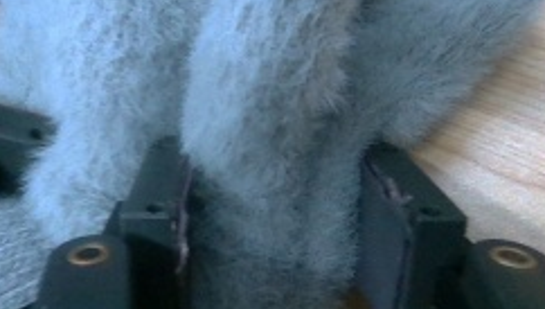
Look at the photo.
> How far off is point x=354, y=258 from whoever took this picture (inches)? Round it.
Around 4 inches
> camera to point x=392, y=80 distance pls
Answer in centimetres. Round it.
Around 9 centimetres
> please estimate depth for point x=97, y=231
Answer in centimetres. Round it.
Around 9 centimetres
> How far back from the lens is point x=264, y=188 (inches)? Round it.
Around 3 inches
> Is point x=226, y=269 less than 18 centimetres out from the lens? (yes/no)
Yes
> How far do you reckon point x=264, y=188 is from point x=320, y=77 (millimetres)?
Around 21 millimetres
